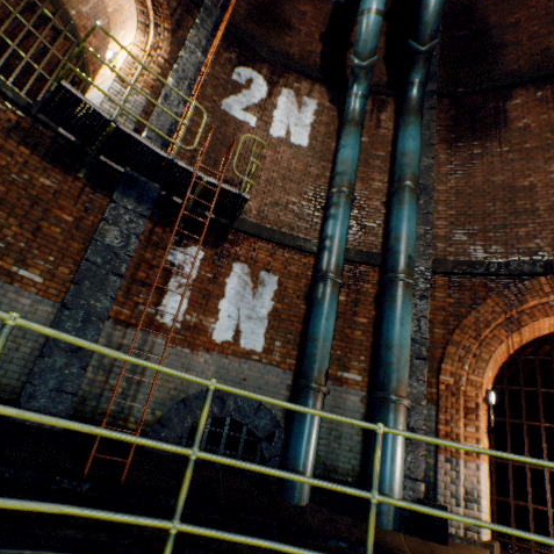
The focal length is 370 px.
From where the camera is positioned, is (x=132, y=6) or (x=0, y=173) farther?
(x=132, y=6)

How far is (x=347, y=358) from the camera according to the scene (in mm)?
6848

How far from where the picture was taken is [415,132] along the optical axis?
27.6ft

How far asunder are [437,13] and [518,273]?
553 centimetres

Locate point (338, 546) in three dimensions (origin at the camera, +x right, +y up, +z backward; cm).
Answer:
(72, -319, -439)

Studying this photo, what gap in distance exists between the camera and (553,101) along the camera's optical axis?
845 centimetres

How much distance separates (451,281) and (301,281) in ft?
9.35

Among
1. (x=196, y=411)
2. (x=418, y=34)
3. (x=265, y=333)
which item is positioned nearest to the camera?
(x=196, y=411)

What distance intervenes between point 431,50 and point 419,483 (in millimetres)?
8487

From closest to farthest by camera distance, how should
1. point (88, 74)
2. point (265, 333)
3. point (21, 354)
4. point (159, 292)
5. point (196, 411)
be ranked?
point (21, 354), point (196, 411), point (159, 292), point (265, 333), point (88, 74)

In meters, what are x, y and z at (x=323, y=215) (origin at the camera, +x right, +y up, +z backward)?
(0.99, 1.32, -8.15)

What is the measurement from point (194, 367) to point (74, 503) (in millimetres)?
3013

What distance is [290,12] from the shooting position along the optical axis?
10.2m

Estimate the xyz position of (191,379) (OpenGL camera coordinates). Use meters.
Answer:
(-0.66, -0.78, -2.79)

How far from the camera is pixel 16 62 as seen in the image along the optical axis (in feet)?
35.0

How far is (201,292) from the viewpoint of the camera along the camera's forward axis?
674 centimetres

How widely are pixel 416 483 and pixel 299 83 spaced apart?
9.09 metres

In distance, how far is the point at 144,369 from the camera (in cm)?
589

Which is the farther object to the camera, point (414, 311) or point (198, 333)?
point (414, 311)

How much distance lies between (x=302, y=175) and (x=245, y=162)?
4.35 ft

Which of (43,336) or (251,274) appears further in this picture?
(251,274)

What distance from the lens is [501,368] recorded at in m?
10.1

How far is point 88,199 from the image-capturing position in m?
6.08
